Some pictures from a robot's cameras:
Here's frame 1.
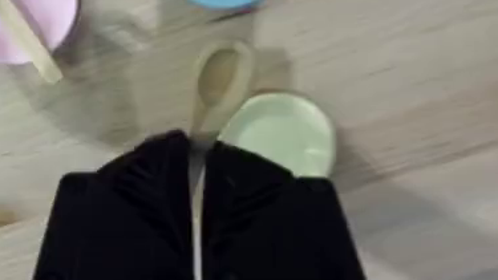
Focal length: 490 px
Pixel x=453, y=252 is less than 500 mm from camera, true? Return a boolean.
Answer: true
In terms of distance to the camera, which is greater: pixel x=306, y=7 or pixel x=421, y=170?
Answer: pixel x=421, y=170
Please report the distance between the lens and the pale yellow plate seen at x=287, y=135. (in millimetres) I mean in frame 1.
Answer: 319 mm
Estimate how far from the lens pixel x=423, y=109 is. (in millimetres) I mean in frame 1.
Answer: 333 mm
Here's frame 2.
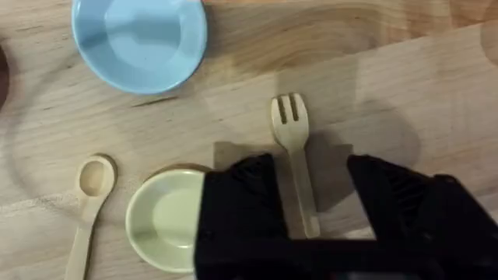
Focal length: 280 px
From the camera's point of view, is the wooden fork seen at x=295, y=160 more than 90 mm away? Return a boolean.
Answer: true
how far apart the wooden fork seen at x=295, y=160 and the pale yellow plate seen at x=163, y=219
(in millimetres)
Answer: 105 mm
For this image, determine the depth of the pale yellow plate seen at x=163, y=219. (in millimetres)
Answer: 206 mm
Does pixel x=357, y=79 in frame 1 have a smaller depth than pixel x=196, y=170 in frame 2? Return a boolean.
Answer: false
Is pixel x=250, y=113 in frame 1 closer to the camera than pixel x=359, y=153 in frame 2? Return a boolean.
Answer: false
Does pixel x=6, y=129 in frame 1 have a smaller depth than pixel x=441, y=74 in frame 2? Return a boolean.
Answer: false
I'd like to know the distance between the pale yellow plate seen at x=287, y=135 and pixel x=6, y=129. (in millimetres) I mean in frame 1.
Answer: 180 mm
